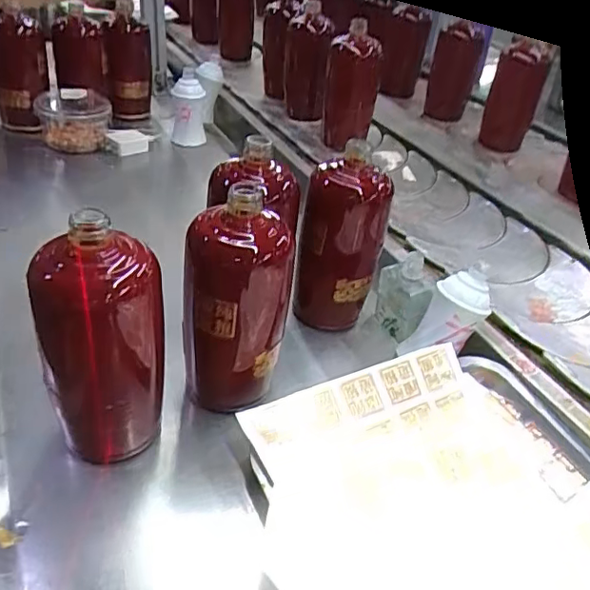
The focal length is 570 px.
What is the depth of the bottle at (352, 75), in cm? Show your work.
Opposite edges: (357, 16), (342, 150)
True size ≈ 22.4 cm
Size in pixels = √((357 − 342)² + (150 − 16)²) = 135 px
Distance from the camera = focal length × true size ÷ size in pixels = 570 × 22.4 ÷ 135 = 94.6 cm
